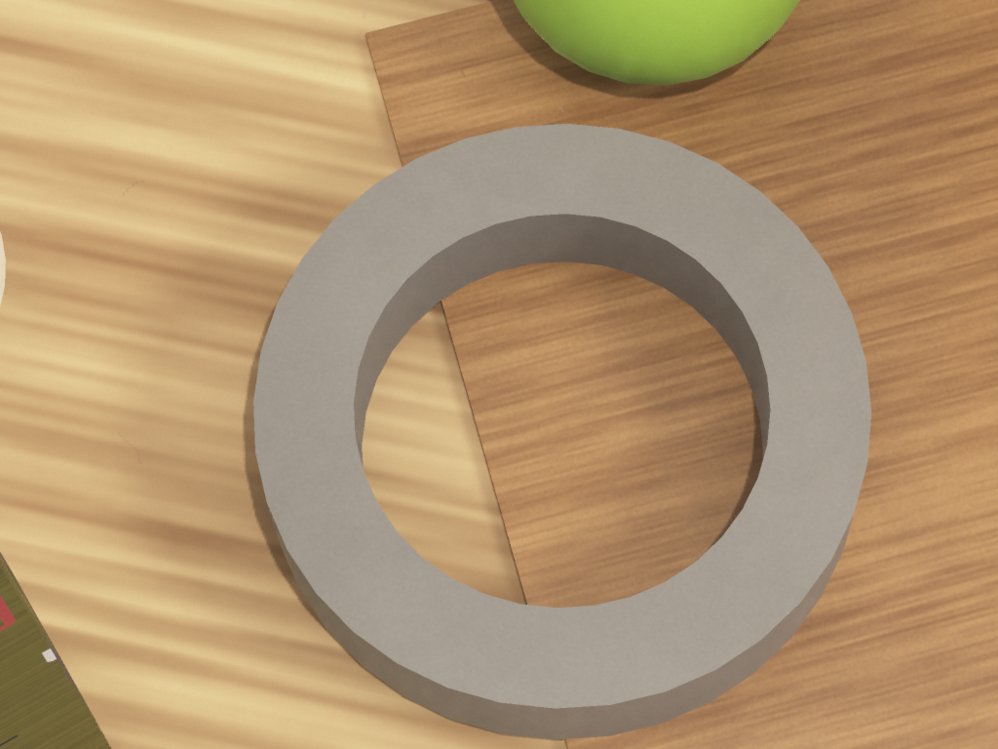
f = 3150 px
How wide is the roll of tape from the gripper's point of view, in cm? Roughly is fine.
Answer: 11 centimeters
Looking at this photo, what's the depth of the roll of tape, in cm? Roughly is fine.
Answer: 59 centimeters
